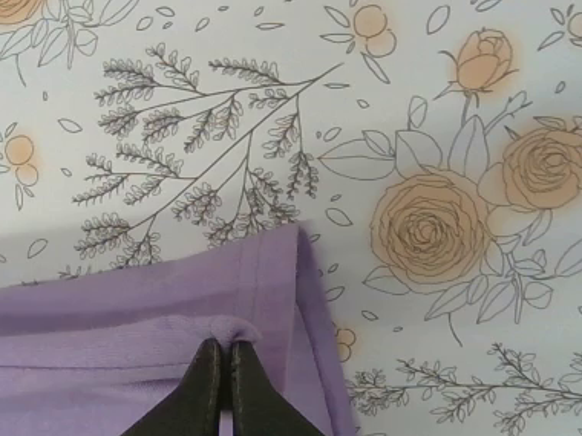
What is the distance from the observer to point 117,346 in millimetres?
218

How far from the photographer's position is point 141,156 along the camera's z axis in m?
0.222

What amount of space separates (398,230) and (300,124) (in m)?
0.050

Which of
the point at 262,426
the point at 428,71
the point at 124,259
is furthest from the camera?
the point at 124,259

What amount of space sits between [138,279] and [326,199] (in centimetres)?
7.7

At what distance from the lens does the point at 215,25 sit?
0.214 metres

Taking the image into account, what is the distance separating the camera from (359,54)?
20.8 cm

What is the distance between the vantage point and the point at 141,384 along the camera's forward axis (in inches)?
8.55

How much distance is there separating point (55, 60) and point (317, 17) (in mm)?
98

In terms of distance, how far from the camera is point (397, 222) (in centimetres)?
21.2

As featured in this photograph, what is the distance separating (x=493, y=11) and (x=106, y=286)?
164 mm

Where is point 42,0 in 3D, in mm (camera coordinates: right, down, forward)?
(-92, -80, 222)

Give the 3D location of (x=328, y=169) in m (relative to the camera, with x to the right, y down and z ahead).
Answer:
(0.013, -0.017, 0.213)

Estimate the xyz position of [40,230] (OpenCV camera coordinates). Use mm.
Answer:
(-99, 5, 231)

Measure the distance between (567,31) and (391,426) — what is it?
0.143 meters

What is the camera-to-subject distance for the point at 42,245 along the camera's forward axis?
0.232m

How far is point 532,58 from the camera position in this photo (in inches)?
7.91

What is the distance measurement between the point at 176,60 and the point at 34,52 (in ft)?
0.186

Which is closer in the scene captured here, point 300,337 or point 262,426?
point 262,426

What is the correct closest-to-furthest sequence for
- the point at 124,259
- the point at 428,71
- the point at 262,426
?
the point at 262,426
the point at 428,71
the point at 124,259

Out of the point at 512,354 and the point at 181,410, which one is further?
the point at 512,354

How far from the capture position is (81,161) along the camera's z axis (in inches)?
8.89
